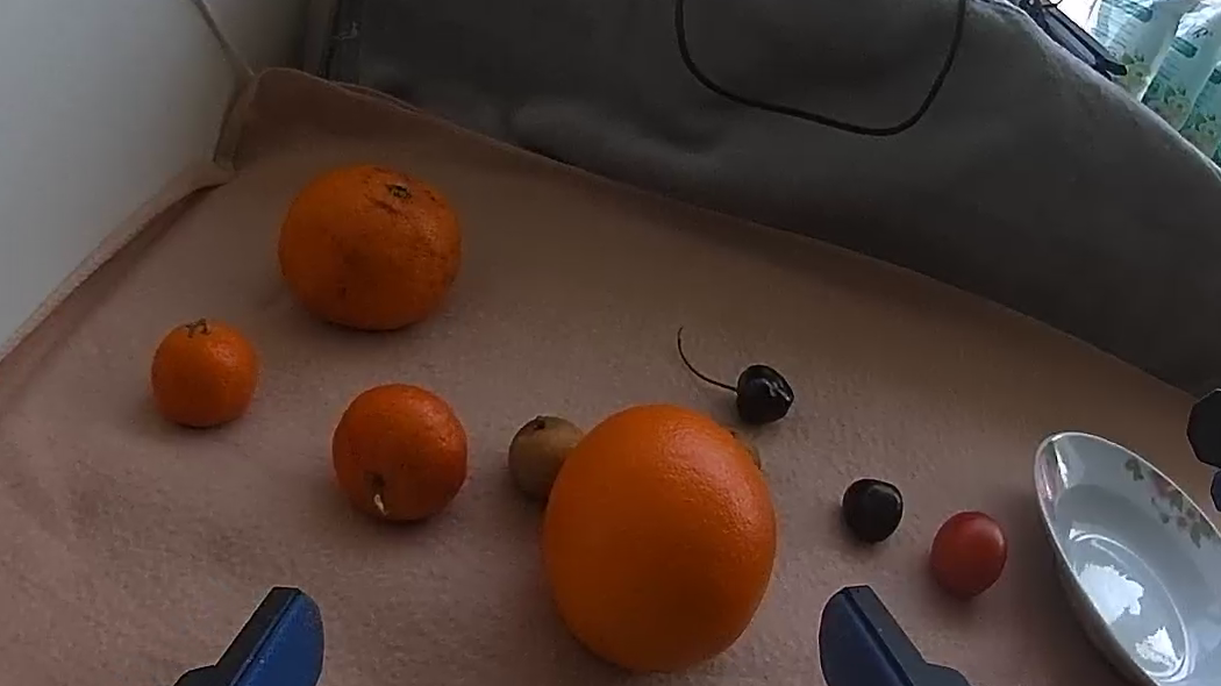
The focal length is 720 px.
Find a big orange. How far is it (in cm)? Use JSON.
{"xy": [659, 538], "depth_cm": 16.9}
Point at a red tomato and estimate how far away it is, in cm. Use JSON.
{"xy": [970, 543], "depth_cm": 23.7}
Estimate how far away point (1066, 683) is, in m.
0.217
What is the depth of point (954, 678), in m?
0.082
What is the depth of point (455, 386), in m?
0.263
